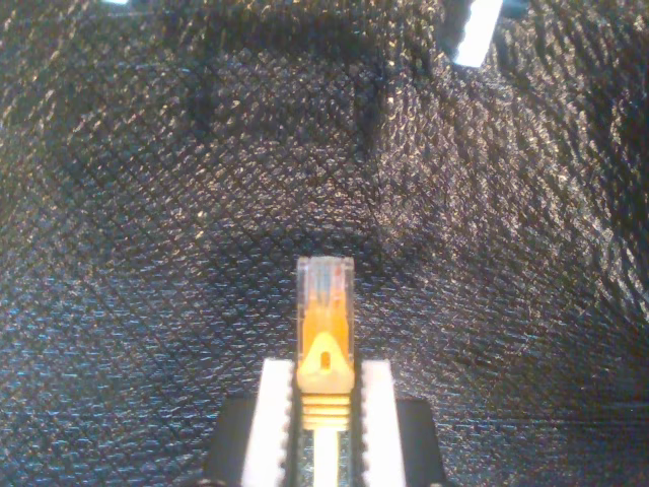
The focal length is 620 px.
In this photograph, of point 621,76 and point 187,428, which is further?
point 621,76

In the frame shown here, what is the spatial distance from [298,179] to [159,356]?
136mm

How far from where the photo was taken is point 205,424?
36.0 cm

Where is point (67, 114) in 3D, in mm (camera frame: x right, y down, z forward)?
(-165, -79, 387)

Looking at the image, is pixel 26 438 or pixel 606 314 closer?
pixel 26 438

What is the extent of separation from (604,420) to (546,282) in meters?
0.09

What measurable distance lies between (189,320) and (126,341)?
38 millimetres

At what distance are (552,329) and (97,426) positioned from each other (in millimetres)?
276

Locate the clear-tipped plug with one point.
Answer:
[326,326]

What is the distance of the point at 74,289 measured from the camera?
1.218ft

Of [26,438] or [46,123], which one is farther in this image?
[46,123]

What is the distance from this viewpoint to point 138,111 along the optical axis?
1.278 feet

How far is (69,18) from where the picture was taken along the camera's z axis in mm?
396

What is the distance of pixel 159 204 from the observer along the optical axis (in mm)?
381

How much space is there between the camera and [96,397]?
0.36 m

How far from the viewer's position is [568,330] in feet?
1.25

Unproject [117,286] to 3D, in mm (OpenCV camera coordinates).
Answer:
(-129, 27, 373)

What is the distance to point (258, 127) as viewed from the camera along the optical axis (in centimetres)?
39.1
